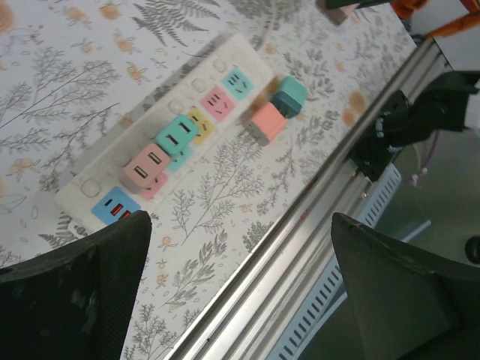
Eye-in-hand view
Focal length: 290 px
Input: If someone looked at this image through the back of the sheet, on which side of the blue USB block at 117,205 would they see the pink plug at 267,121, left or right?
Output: left
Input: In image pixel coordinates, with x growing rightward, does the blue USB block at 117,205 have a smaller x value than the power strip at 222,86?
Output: yes
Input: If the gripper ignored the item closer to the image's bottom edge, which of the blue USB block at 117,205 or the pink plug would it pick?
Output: the pink plug
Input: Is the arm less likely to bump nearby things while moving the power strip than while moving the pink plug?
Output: no
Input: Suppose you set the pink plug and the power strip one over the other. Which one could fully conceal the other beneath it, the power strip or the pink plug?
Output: the power strip
